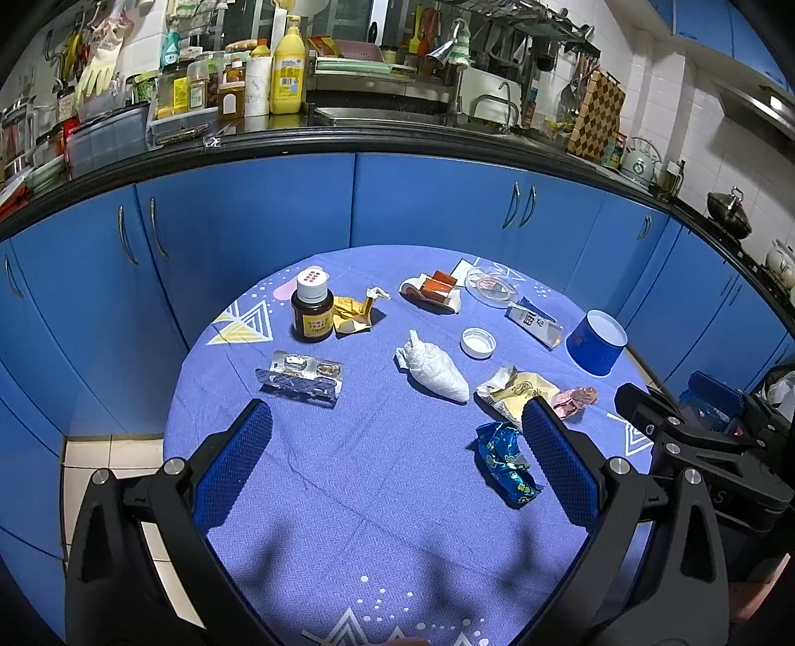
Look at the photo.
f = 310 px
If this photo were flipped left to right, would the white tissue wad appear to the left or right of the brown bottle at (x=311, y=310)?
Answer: Left
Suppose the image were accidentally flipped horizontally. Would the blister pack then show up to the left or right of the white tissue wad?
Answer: Right
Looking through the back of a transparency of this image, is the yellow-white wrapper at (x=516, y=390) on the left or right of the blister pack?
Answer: Left
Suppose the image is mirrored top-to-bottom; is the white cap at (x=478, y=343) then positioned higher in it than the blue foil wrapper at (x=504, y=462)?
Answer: No
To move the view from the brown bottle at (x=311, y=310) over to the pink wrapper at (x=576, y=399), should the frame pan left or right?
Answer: Right
